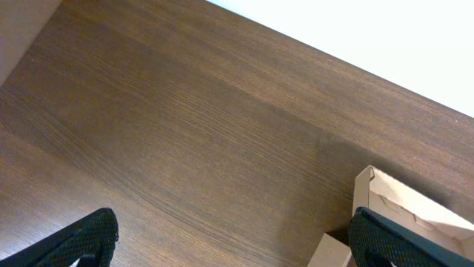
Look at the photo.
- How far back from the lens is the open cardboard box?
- 408 mm
